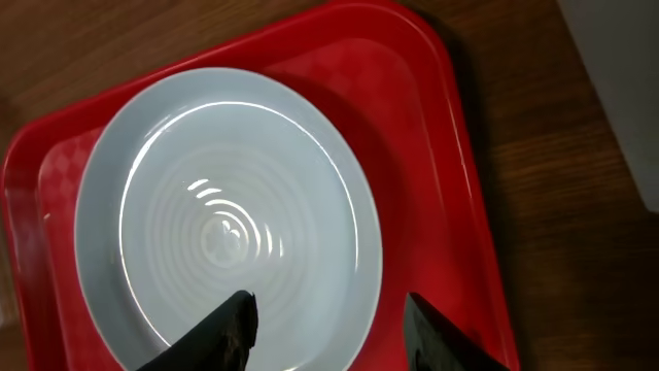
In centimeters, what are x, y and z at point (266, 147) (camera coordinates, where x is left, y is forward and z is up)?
(3.2, 17.8, 2.0)

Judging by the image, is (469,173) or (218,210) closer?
(469,173)

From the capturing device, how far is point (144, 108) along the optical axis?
190mm

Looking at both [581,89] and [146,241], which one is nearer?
[581,89]

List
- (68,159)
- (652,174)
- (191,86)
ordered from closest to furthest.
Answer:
(652,174), (191,86), (68,159)

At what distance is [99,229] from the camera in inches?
8.01

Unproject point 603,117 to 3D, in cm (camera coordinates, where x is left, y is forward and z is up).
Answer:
(-11.9, 14.2, 2.9)

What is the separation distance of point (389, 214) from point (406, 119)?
48mm

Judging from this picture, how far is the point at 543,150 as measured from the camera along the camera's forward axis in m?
0.149

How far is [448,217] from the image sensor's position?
158 mm

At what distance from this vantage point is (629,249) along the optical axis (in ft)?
0.462

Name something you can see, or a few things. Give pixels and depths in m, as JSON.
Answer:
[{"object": "plate", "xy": [228, 206], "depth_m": 0.188}, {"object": "red tray", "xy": [438, 123], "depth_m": 0.155}]

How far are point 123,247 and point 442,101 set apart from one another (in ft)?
0.656

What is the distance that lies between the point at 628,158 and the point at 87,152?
0.302m

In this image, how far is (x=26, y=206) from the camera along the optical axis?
23.7 cm

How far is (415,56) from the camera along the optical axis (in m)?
0.158

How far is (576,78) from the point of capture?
0.145 m

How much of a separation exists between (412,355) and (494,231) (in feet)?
0.312
